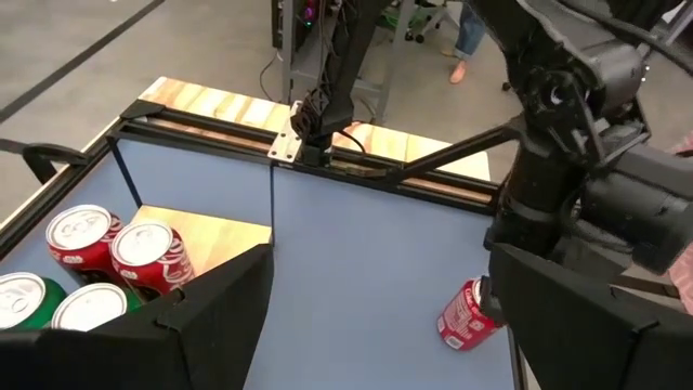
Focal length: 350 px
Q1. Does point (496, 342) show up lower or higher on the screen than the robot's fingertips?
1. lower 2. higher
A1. 1

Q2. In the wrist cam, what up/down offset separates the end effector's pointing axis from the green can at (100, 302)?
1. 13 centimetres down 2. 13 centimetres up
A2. 1

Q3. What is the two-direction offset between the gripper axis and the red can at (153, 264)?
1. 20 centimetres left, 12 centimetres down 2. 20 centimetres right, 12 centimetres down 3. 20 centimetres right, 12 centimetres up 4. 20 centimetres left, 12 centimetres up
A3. 1

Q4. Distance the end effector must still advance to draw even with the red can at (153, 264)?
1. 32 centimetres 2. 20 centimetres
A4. 2

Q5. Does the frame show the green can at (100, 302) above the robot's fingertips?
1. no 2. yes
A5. 1

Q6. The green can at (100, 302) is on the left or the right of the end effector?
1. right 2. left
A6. 2

